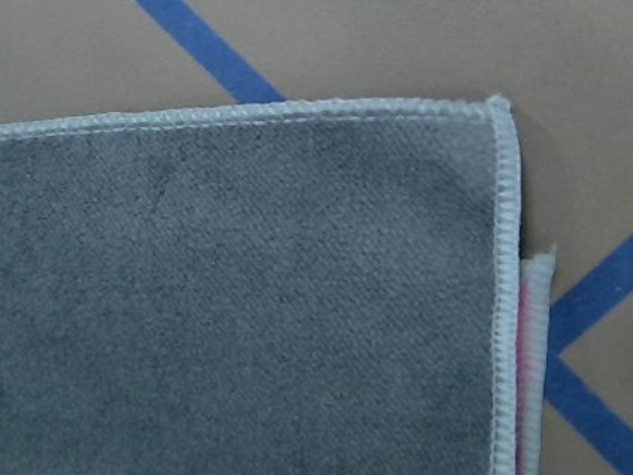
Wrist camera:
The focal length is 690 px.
What depth would a depth sensor at the camera report for point column 529, row 44?

17.5 cm

please estimate depth for point column 75, row 51

21.2 cm

I need the actual distance from point column 163, row 302 to point column 75, row 51, not the on-screen one.

8.4 cm

At what distance from the camera does point column 188, row 157 appear?

20.0 cm

Is the separation between point column 623, row 238 and the camera under 20 cm?

yep

i need the depth for point column 615, row 354

17.4 cm

